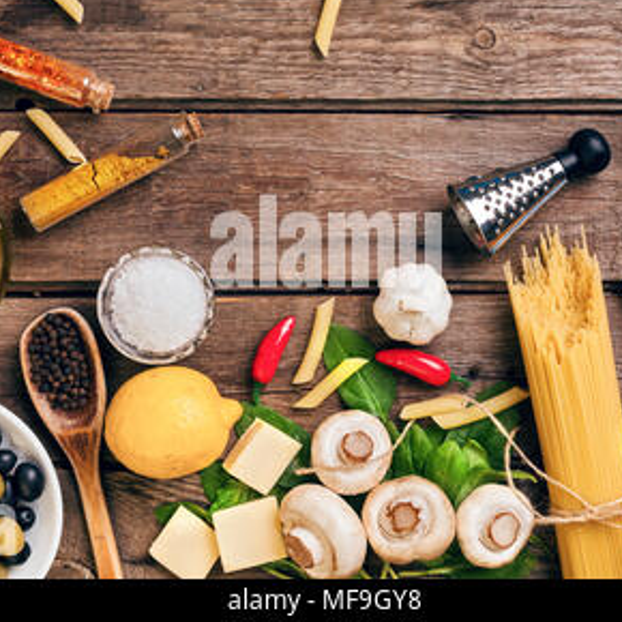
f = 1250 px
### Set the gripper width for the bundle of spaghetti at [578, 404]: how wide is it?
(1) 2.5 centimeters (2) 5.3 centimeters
2

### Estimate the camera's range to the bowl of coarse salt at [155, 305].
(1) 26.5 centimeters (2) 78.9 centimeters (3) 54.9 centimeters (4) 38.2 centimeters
2

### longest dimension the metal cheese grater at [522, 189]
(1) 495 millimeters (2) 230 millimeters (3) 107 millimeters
3

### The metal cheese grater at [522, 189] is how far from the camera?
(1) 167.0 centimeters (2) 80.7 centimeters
2

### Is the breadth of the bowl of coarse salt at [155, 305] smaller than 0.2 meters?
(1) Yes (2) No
1

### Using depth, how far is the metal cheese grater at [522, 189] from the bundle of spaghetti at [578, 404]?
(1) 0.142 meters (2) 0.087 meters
1

